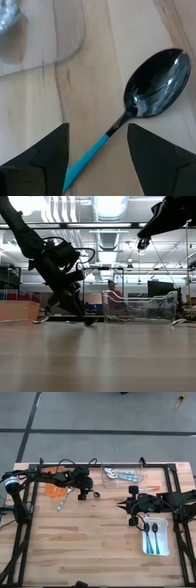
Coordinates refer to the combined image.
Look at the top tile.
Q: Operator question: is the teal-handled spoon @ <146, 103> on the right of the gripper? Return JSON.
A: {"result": true}
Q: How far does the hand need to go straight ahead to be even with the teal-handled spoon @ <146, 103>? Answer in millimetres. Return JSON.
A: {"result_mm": 16}
